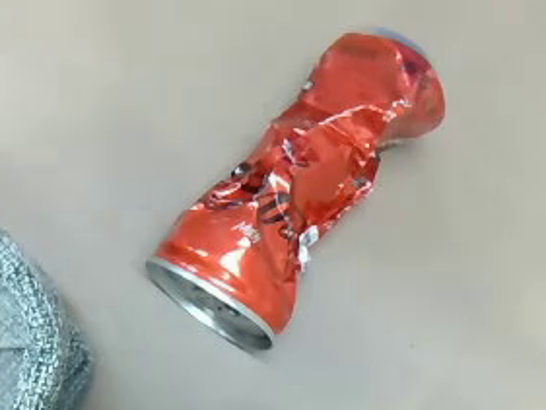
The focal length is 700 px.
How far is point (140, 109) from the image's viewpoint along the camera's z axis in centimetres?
27.8

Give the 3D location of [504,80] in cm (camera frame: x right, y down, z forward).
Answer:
(11.0, -6.2, 32.3)

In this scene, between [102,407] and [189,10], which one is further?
[189,10]

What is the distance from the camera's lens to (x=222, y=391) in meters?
0.252

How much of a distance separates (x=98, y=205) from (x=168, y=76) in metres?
0.062

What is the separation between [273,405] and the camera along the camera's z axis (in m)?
0.255

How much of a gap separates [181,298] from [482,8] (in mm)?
210

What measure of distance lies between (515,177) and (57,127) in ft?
0.653

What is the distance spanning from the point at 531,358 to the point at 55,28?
245mm

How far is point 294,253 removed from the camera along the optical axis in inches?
9.12

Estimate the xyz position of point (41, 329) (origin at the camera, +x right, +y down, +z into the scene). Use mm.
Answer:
(-53, 28, 152)

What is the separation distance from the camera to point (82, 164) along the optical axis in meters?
0.266

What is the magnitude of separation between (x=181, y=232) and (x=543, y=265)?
16.8 centimetres

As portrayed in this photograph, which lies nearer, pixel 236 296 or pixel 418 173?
pixel 236 296

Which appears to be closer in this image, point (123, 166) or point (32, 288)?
point (32, 288)

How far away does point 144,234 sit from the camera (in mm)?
264

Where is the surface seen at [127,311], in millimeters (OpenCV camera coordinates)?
(-54, 39, 253)

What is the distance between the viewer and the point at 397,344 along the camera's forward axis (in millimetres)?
273

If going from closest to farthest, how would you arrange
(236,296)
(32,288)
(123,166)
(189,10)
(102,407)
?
(32,288)
(236,296)
(102,407)
(123,166)
(189,10)

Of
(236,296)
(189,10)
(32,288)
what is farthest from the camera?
(189,10)

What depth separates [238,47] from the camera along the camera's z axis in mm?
296

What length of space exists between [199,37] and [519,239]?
0.536 ft

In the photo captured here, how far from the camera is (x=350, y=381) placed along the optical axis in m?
0.264
